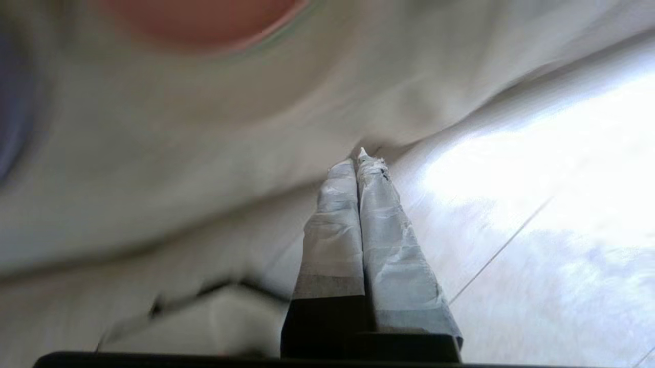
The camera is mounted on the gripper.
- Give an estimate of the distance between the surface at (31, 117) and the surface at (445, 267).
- Roughly 660 mm.
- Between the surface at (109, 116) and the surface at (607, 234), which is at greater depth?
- The farther one is the surface at (607, 234).
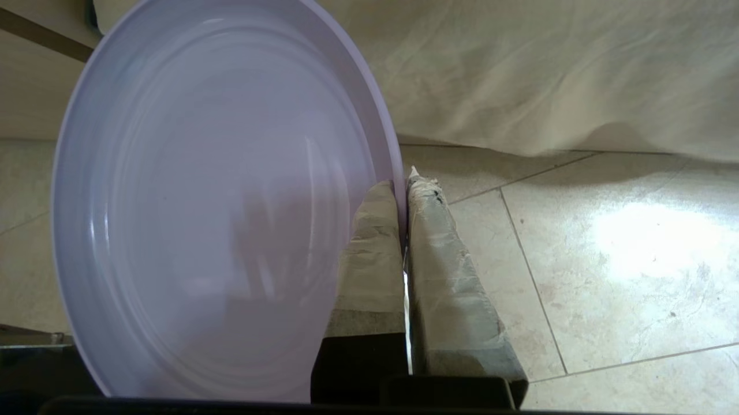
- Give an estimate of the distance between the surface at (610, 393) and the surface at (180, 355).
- Roughly 621 mm.
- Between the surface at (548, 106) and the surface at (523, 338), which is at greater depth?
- The farther one is the surface at (523, 338).
